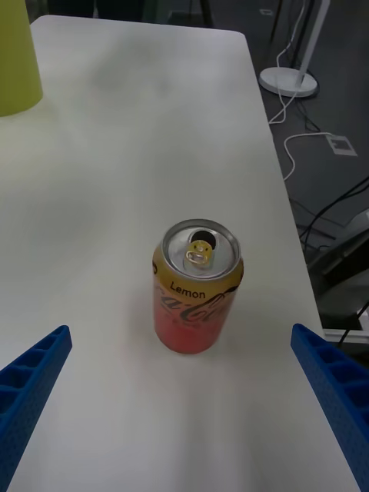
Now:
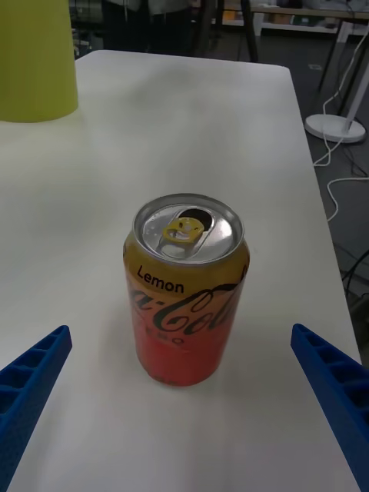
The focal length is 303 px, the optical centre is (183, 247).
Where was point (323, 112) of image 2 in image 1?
[276, 65]
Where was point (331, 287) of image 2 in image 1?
[296, 261]
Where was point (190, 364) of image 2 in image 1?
[202, 338]
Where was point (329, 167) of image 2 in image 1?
[284, 123]
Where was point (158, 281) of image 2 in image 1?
[187, 292]
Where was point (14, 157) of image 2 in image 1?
out of view
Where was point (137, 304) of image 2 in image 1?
[167, 305]
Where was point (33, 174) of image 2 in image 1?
[19, 177]
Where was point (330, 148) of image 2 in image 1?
[285, 104]
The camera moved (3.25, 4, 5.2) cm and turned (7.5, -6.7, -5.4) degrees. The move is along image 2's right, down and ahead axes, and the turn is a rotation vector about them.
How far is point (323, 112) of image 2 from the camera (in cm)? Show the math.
Same point in image 1: (276, 65)
Lens distortion: small
Without the rotation = (276, 65) rotated by (-7.5, 6.7, 5.4) degrees = (324, 119)
Parallax in y = 119 - 112 = 7 px, too small to triangulate
Estimated depth ≈ 280.4 cm
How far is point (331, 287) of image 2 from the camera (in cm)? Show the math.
Same point in image 1: (296, 261)
Lens distortion: small
Without the rotation = (296, 261) rotated by (-7.5, 6.7, 5.4) degrees = (337, 316)
Parallax in y = 316 - 287 = 29 px
Pixels from centre = 316 - 247 = 69 px
Depth = (focal length · move down - pixels from centre · move ahead) / parallax = (303 · 4 - 69 · 5.2) / 29 = (1212 - 358.8) / 29 = 853.2 / 29 = 29.4 cm
